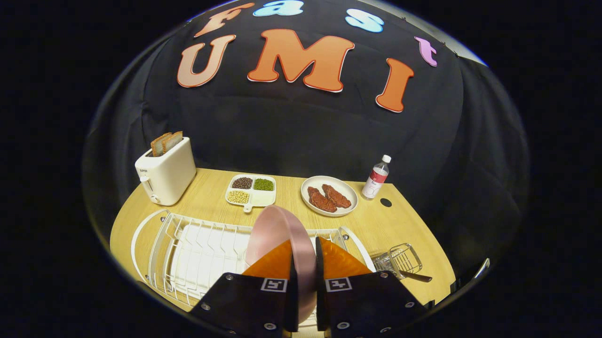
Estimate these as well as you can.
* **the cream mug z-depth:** can't see any cream mug
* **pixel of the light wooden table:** column 404, row 220
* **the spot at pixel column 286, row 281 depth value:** 6.4 centimeters
